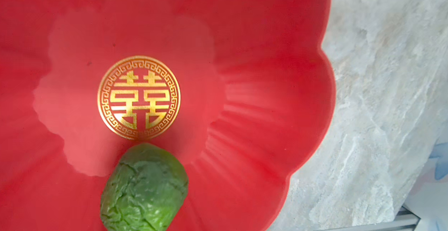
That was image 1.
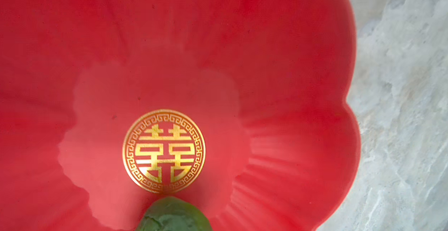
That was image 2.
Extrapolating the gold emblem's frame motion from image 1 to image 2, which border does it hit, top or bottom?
Bottom
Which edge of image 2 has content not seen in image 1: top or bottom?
Top
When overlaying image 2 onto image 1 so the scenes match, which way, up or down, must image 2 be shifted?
Up
